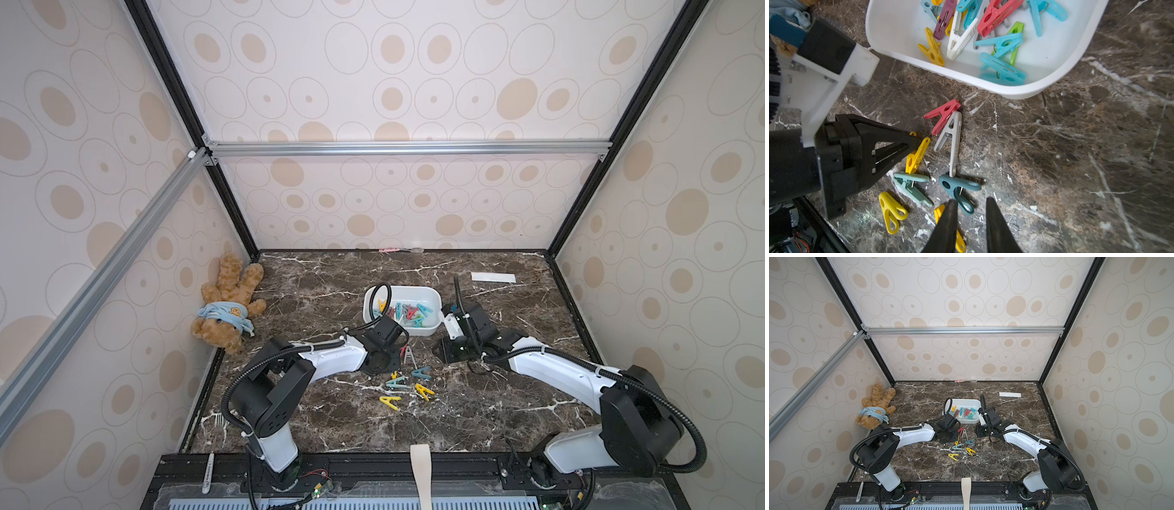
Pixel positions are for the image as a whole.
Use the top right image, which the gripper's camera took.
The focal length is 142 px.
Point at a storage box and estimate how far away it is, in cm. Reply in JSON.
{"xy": [1045, 57], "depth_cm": 15.9}
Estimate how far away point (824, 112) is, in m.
0.120
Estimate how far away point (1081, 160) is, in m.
0.142
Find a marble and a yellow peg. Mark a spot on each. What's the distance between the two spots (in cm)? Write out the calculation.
Marble: pixel (1075, 153), depth ~ 14.5 cm
Yellow peg: pixel (915, 156), depth ~ 20.1 cm
Difference across the image ~ 18.5 cm
Depth difference = 20.1 - 14.5 = 5.6 cm
Distance = sqrt(difference across the image**2 + depth difference**2) = sqrt(18.5**2 + 5.6**2) = 19.3 cm
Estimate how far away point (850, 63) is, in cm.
12.0
